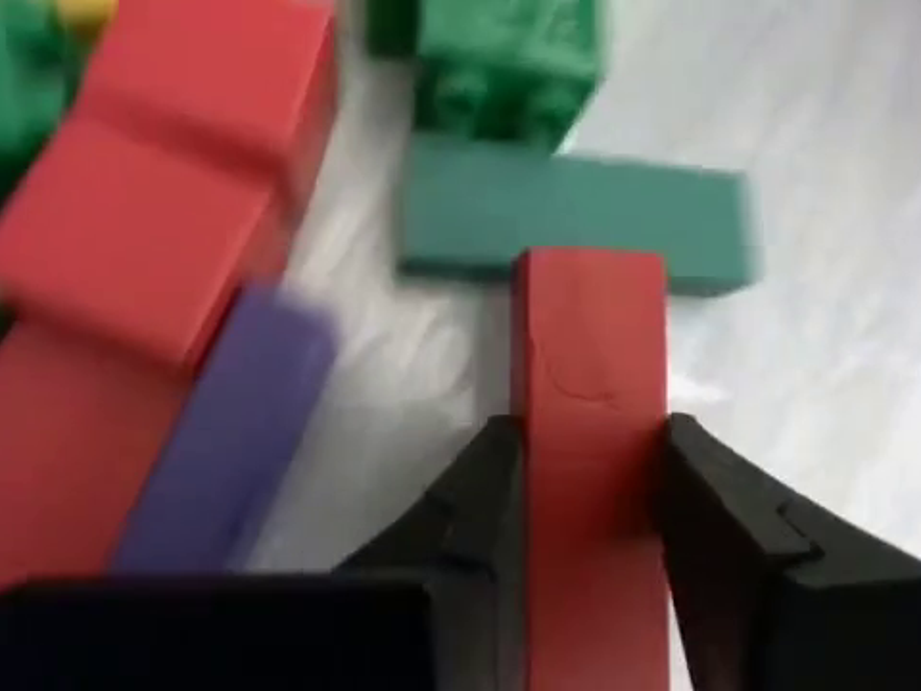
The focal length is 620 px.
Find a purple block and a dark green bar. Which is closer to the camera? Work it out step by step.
Purple block: pixel (231, 452), depth ≈ 9.1 cm
Dark green bar: pixel (572, 221), depth ≈ 12.4 cm
Depths: 9.1 < 12.4
Closer to the camera: purple block
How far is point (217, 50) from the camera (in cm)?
9.7
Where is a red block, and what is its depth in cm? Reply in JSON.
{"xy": [588, 413], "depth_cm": 9.8}
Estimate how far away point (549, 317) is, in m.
0.100
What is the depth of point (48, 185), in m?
0.087
